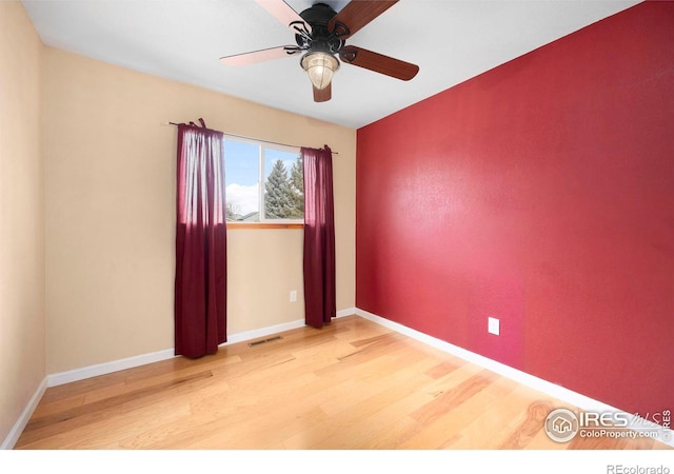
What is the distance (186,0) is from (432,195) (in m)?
2.23

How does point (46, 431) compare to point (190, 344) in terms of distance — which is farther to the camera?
point (190, 344)

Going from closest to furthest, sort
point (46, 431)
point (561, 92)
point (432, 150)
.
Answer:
1. point (46, 431)
2. point (561, 92)
3. point (432, 150)

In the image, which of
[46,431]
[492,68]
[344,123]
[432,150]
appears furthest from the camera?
[344,123]

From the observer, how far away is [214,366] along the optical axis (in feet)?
7.14

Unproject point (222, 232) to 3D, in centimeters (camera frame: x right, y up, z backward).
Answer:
(-104, 4, -243)

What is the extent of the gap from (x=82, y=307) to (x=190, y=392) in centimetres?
102

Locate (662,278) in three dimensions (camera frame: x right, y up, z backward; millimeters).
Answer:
(1721, -220, -1416)

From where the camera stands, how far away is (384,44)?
1814 mm

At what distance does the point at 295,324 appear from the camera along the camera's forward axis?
9.75 feet

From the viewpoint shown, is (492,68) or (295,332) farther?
(295,332)

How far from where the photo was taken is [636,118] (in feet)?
4.88

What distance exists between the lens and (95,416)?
63.0 inches

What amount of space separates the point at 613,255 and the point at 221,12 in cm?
268

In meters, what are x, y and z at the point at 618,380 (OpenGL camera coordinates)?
(1.63, -0.83, -1.55)

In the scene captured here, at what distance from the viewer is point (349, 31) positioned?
1407 mm

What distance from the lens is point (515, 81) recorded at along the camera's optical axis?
77.2 inches

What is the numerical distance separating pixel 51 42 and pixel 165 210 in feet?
4.15

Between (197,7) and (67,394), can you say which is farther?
(67,394)

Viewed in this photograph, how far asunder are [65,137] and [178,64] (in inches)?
37.0

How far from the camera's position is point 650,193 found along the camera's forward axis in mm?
1450

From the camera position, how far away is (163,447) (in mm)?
1370

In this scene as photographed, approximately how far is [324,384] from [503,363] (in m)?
1.38
